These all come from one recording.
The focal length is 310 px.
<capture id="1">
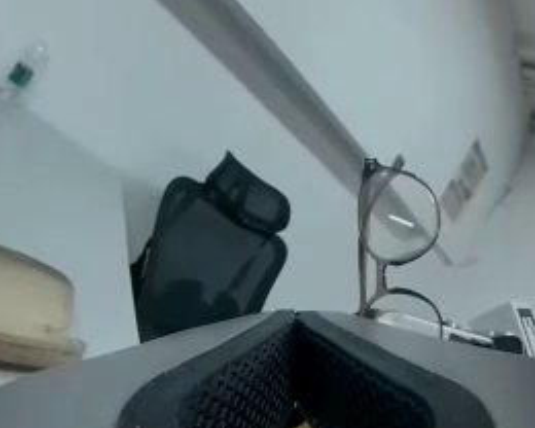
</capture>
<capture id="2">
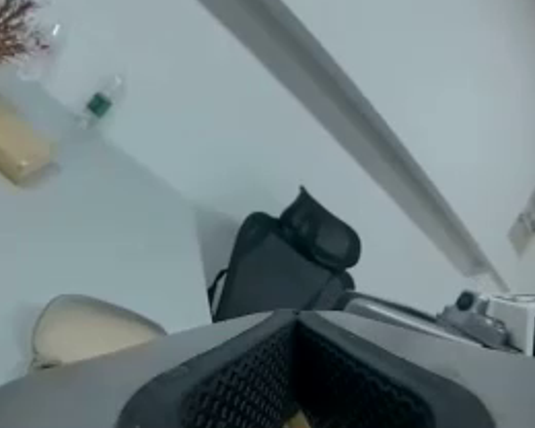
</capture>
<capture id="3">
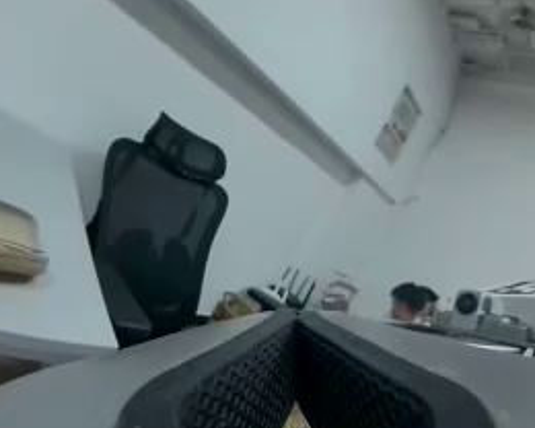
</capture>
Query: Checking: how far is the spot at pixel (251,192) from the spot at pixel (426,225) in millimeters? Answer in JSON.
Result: {"result_mm": 1648}
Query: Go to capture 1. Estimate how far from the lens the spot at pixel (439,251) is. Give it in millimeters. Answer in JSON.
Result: {"result_mm": 2177}
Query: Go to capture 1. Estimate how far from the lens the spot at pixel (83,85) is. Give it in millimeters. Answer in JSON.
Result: {"result_mm": 903}
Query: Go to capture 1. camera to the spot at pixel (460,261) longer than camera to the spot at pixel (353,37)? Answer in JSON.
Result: {"result": true}
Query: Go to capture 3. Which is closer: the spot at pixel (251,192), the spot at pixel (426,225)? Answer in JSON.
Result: {"result": "spot at pixel (251,192)"}
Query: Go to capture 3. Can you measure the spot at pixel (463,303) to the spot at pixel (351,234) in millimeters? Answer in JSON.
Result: {"result_mm": 2332}
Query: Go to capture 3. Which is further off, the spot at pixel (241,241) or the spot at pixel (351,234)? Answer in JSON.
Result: {"result": "spot at pixel (351,234)"}
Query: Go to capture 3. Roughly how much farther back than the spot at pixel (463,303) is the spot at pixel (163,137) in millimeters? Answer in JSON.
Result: {"result_mm": 799}
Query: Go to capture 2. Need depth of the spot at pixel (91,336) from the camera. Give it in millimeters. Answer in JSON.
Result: {"result_mm": 327}
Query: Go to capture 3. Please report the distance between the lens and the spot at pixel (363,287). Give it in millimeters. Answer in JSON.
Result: {"result_mm": 2711}
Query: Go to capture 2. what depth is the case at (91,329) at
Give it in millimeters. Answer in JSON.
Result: {"result_mm": 330}
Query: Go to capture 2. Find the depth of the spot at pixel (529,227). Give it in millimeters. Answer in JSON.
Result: {"result_mm": 1718}
